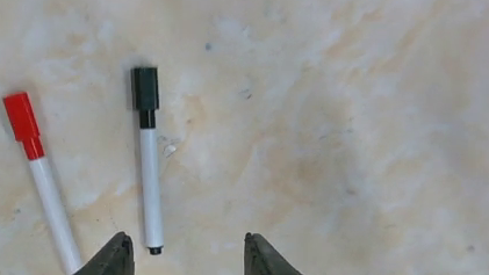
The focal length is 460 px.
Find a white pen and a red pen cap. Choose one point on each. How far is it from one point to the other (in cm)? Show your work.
White pen: pixel (144, 85), depth ≈ 24.5 cm
Red pen cap: pixel (18, 106), depth ≈ 22.4 cm
Offset in the image plane ≈ 6.2 cm
Depth offset = 24.5 − 22.4 = 2.1 cm
Distance = √(offset in the image plane² + depth offset²) = √(6.2² + 2.1²) = 6.5 cm
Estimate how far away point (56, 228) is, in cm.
24.1
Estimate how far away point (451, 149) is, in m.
0.321
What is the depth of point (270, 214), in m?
0.284
